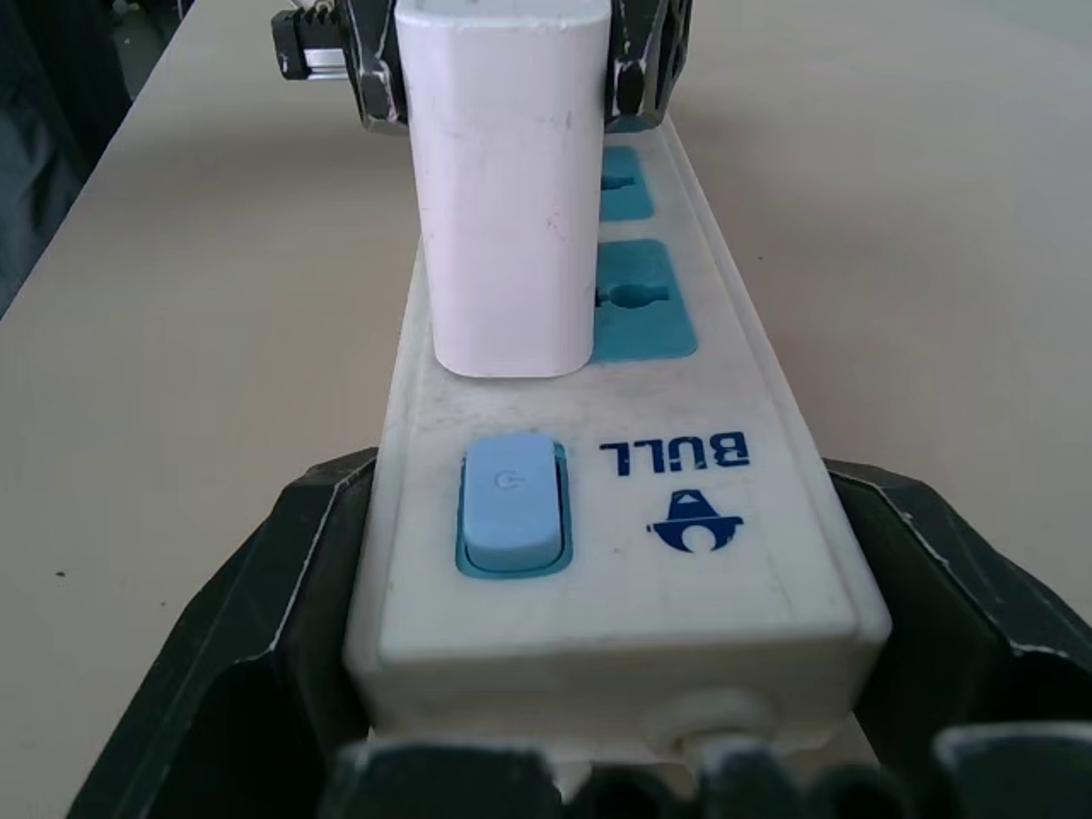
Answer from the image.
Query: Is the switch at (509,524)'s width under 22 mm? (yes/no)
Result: yes
